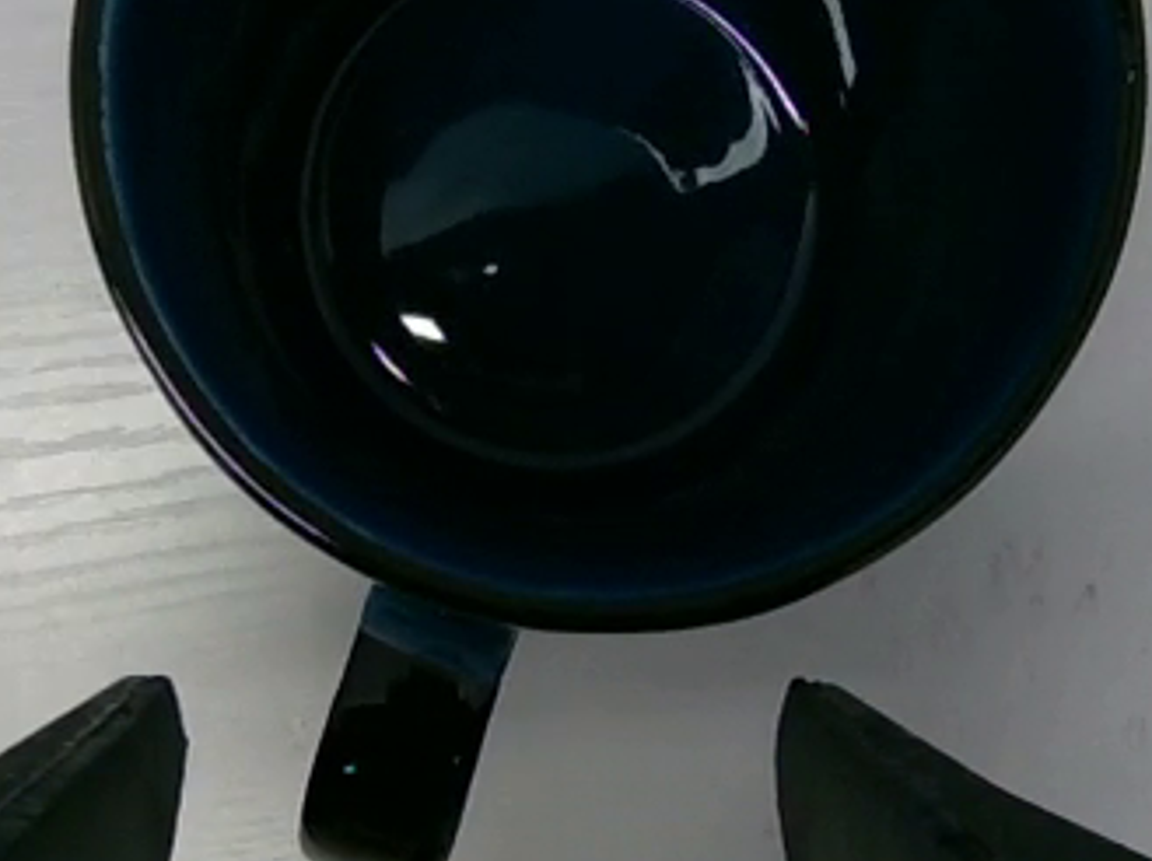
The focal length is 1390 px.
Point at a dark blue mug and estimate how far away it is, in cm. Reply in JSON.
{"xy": [611, 82], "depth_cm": 18.5}
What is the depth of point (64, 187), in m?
0.195
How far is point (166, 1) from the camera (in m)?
0.127
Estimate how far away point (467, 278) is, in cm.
18.8
